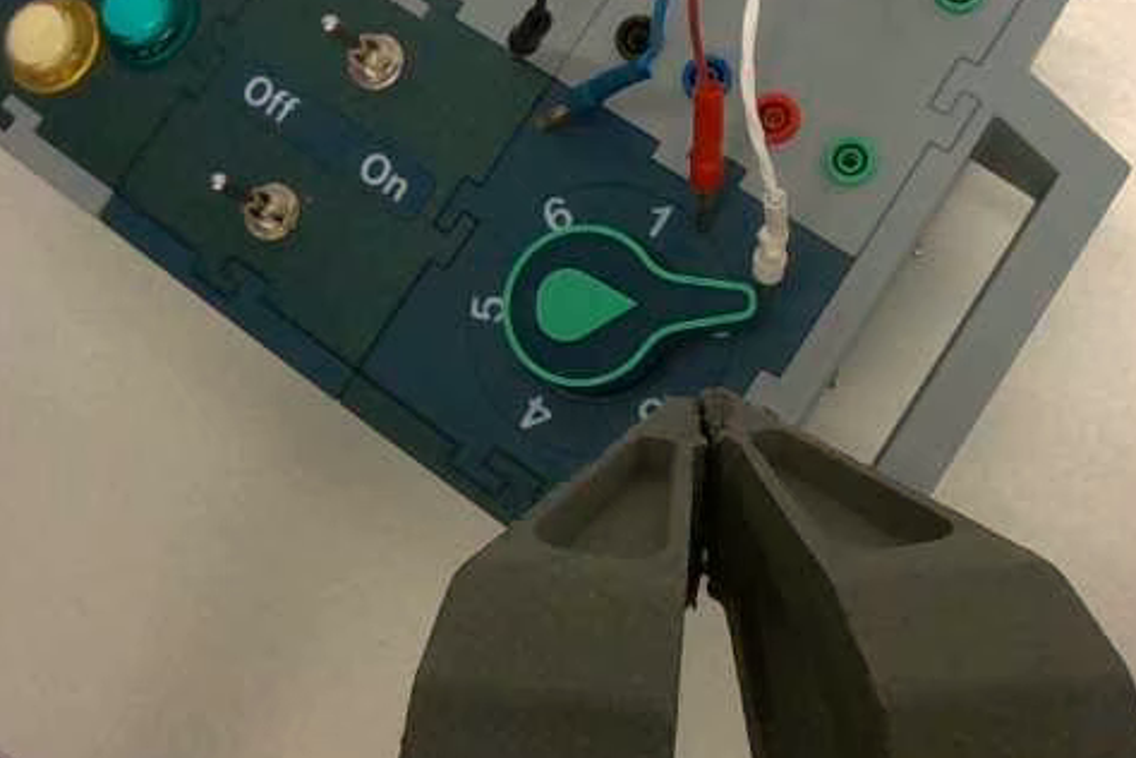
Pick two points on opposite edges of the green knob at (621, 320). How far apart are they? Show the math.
Real size ≈ 3.6 cm
Endpoints: (595, 388), (648, 255)
Apparent size = sqrt((648 - 595)^2 + (388 - 255)^2) = 143 px
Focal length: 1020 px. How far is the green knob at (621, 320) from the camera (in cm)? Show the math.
Distance from the camera = focal length * real size / apparent size = 1020 * 3.6 / 143 = 25.7 cm
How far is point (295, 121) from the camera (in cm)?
30.3
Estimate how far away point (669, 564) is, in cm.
8.6
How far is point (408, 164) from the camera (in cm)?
29.4
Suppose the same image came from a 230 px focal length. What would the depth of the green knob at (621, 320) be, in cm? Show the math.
Distance from the camera = focal length * real size / apparent size = 230 * 3.6 / 143 = 5.8 cm
